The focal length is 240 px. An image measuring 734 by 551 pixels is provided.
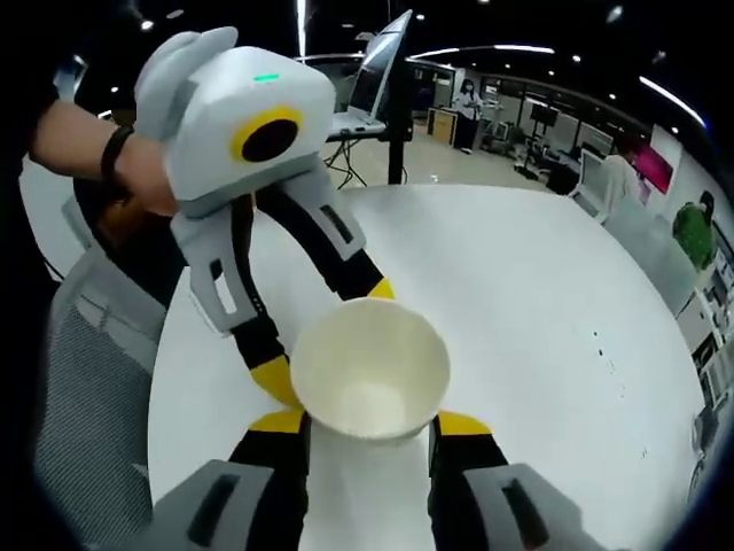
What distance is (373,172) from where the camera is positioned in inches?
93.77

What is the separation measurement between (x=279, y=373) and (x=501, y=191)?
27.89 inches

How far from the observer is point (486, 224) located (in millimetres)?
423

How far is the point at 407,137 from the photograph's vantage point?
47.7cm

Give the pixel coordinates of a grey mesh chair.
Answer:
[80,392]

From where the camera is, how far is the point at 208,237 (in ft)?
0.33

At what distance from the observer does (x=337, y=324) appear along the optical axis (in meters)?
0.12

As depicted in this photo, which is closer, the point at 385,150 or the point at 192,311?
the point at 192,311

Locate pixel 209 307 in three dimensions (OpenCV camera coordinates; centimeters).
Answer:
(-7.9, 0.6, 10.1)

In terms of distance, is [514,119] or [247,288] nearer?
[247,288]

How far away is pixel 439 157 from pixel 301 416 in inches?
144.93

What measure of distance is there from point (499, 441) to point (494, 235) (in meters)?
0.35

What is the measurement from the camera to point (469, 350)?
240 millimetres

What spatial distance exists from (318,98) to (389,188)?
474 mm

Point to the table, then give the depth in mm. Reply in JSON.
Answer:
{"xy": [549, 297], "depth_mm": 296}

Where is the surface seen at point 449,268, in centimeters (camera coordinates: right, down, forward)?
(11.5, -3.8, 32.9)

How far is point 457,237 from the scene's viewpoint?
0.38 metres

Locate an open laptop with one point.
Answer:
(373,69)

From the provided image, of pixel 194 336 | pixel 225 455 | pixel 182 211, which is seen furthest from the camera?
pixel 194 336

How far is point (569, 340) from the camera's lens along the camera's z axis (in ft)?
0.80
